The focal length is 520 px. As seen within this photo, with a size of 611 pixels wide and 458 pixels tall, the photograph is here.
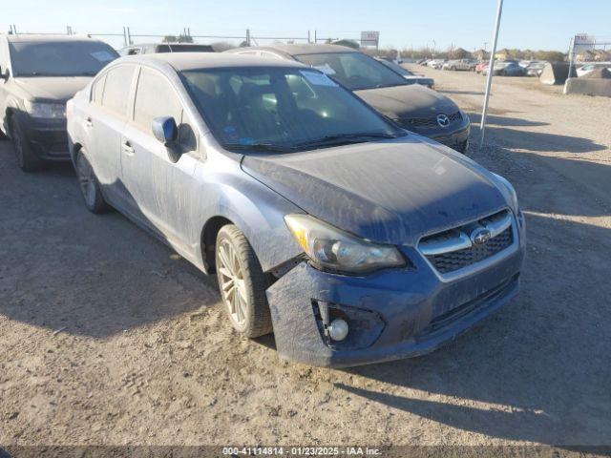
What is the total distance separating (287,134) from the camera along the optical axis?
3.64 meters

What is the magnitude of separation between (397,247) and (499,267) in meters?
0.74

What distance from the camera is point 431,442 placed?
2490 mm

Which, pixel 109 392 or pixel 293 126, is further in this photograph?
pixel 293 126

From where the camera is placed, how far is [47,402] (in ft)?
9.11

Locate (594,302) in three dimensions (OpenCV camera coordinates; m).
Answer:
(2.03, 0.52, 3.67)

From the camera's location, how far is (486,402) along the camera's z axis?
274 centimetres

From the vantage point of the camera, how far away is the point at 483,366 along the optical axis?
118 inches

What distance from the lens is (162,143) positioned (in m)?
3.66

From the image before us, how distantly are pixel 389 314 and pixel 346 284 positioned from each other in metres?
0.26

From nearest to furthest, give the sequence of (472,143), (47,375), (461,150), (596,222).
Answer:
(47,375) → (596,222) → (461,150) → (472,143)

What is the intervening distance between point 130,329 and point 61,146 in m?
4.12

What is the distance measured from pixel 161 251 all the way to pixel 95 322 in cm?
118

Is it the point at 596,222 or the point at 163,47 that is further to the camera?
the point at 163,47

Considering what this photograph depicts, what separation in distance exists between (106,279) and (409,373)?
2476 millimetres

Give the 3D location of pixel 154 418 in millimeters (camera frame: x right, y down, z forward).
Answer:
(-768, 961, 2648)

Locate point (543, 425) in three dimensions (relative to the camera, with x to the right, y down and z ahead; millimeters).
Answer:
(1174, 967, 2574)

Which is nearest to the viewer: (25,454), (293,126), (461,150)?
(25,454)

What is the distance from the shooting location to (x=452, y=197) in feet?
9.56

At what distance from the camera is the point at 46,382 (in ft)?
9.61

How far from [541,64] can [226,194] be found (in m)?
45.9

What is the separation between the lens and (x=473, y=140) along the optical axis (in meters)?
9.45

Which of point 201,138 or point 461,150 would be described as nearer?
point 201,138
